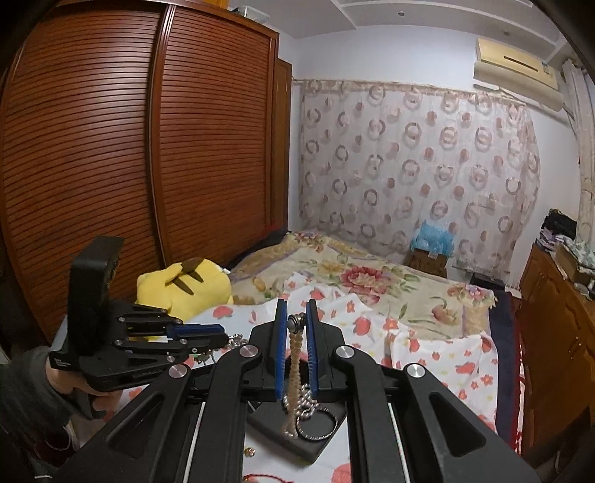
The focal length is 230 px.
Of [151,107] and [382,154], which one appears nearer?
[151,107]

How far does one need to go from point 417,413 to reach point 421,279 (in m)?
1.280

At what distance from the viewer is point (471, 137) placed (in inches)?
49.64

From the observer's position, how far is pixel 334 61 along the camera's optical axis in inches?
64.00

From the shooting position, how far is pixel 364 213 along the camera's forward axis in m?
2.043

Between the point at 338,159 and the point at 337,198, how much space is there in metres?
0.376

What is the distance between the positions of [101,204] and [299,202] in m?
1.988

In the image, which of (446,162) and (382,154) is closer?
(446,162)

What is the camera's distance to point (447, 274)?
1699 mm

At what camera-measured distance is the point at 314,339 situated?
3.53 inches

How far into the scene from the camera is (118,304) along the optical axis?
0.616 feet

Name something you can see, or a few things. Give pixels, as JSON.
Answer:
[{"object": "bead strand", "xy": [294, 357]}]

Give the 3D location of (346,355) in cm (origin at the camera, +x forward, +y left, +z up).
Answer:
(7.7, -1.8, -3.8)

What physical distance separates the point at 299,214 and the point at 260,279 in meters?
1.533

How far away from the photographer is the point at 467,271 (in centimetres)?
159.8

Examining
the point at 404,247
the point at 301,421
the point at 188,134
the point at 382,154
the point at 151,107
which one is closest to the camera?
the point at 301,421

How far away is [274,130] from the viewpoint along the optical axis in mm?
1234

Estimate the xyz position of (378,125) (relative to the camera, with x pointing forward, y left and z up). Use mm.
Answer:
(1679, -713, 1087)
